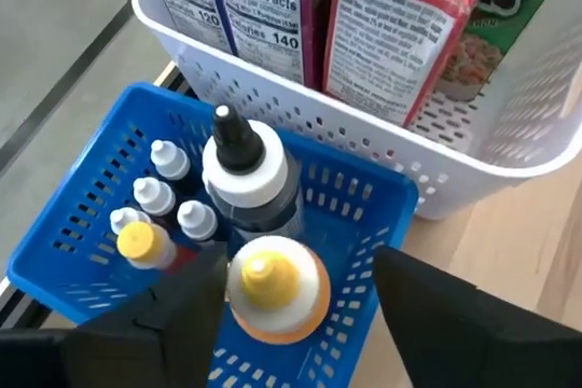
- how wide would u say the yellow cap near (269, 274) is
Use centimetres.
- About 1.7 centimetres
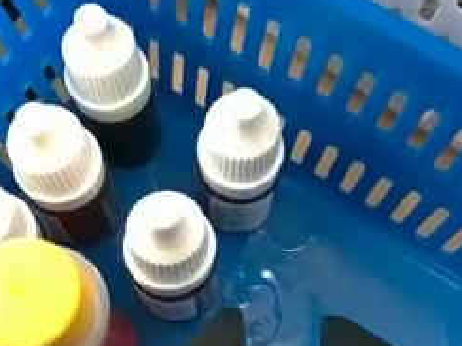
- how wide would u say the white cap near (101, 53) is
Use centimetres.
- About 1.6 centimetres
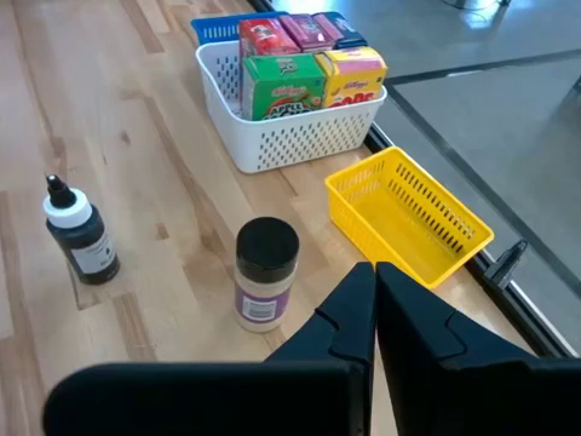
- how wide would u say the jar near (268, 240) is
Use centimetres.
- About 4.3 centimetres
